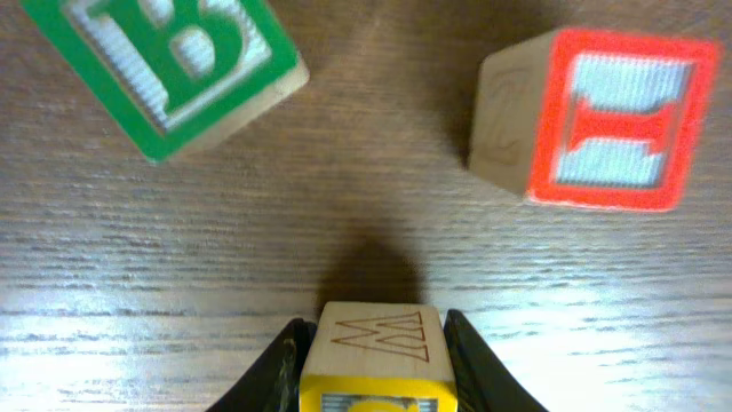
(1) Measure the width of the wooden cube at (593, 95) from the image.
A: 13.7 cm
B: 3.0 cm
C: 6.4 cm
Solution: B
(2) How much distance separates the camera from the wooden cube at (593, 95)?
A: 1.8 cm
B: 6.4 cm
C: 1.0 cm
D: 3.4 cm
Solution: B
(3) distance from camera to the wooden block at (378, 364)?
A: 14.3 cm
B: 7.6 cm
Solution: B
